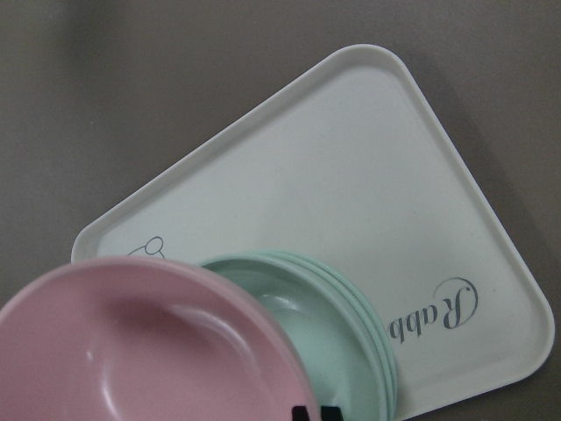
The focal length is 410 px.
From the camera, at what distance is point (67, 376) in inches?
7.81

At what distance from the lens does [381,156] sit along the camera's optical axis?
25.8cm

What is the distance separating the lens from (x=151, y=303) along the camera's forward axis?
198 millimetres

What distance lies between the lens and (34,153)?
0.375 meters

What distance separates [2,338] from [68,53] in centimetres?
26.9

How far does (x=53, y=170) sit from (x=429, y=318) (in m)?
0.336

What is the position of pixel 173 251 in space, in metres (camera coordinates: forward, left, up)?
(0.317, 0.085, -0.033)

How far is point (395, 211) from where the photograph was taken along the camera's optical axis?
255 mm

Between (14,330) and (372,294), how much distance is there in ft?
0.646

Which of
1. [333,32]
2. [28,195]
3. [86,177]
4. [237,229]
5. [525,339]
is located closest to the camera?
[525,339]

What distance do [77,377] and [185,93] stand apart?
0.209 m

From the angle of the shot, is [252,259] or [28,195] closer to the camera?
[252,259]

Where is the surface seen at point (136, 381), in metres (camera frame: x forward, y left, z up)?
(0.201, 0.072, -0.085)

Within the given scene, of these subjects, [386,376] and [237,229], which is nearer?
[386,376]

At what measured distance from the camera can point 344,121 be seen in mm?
267

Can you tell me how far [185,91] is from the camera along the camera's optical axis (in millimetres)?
314

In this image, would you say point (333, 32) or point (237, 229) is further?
point (237, 229)

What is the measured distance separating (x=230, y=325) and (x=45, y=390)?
9.4 centimetres

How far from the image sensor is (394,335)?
0.256 m

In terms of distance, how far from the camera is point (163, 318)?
7.90 inches

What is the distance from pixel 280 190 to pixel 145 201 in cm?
11.6

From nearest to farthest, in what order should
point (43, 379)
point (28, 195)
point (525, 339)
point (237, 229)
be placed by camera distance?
point (43, 379) → point (525, 339) → point (237, 229) → point (28, 195)

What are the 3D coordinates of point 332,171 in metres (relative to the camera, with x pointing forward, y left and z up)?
(0.270, -0.034, 0.025)
